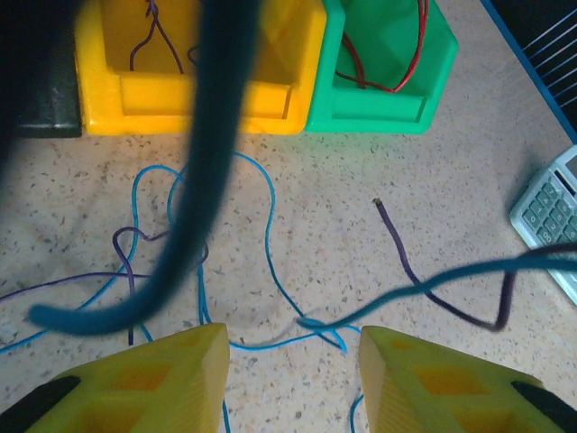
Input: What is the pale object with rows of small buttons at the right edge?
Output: It looks like a calculator.
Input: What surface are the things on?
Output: They are on a light, speckled stone-like surface.
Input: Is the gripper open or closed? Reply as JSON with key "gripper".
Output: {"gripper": "open"}
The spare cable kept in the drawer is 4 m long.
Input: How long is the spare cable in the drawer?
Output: The spare cable in the drawer is 4 m long.
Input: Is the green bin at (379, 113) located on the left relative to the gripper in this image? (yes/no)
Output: No.
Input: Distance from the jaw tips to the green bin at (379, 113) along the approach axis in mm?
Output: 183 mm.
